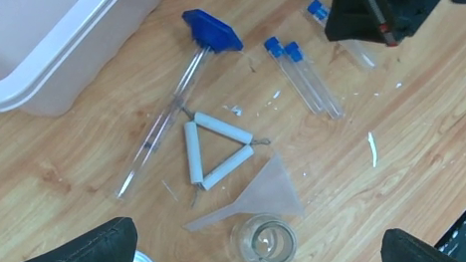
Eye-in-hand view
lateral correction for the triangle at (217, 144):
left
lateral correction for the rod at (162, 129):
left
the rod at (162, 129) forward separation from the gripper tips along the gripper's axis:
19.2 cm
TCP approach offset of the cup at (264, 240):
8.4 cm
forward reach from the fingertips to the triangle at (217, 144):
18.9 cm
